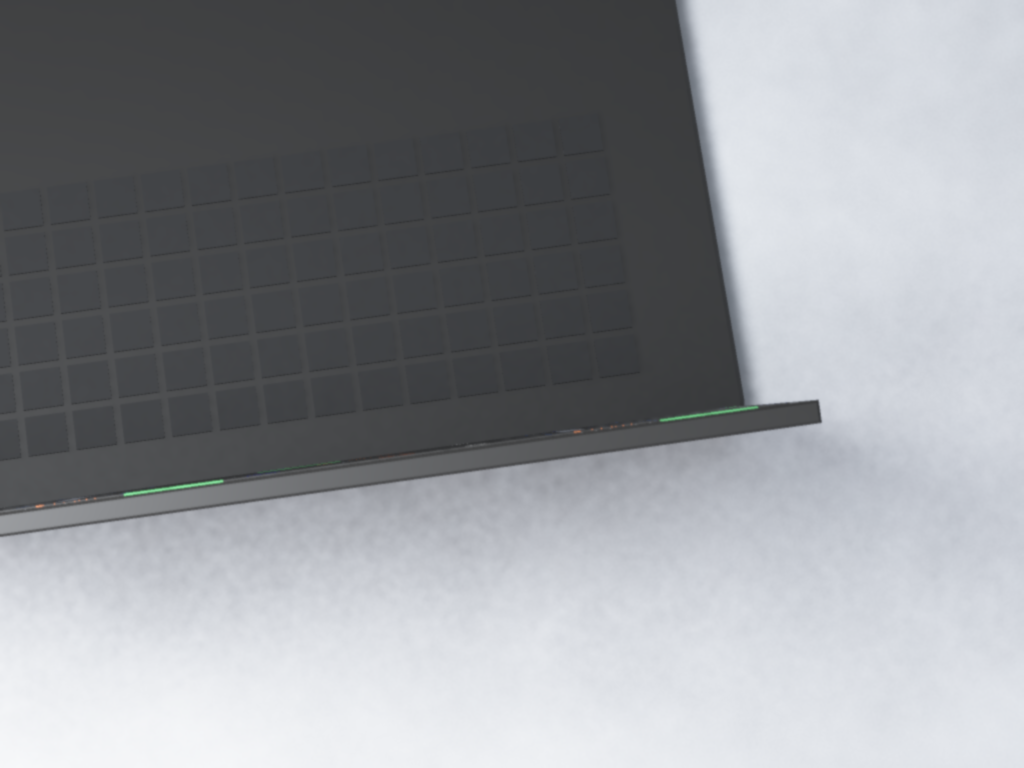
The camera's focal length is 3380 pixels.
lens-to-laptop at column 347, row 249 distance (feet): 4.5
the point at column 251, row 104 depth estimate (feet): 4.5
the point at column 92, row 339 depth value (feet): 4.4
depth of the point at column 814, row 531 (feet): 4.4
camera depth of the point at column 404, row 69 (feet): 4.5
